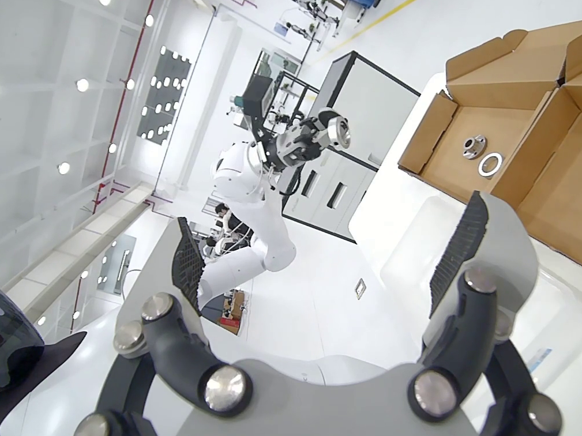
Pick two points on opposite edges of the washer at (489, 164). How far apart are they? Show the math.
Real span ≈ 5.4 cm
Edge pixels: (480, 174), (500, 154)
Span in pixels = √((500 - 480)² + (174 - 154)²) = 28 px
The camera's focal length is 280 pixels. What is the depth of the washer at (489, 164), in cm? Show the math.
Distance from the camera = focal length · real span / span in pixels = 280 · 5.4 / 28 = 54.0 cm
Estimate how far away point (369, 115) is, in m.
1.149
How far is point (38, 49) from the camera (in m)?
2.978
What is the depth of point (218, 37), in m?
5.370
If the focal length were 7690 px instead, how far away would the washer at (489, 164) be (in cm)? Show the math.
Distance from the camera = focal length · real span / span in pixels = 7690 · 5.4 / 28 = 1483.1 cm
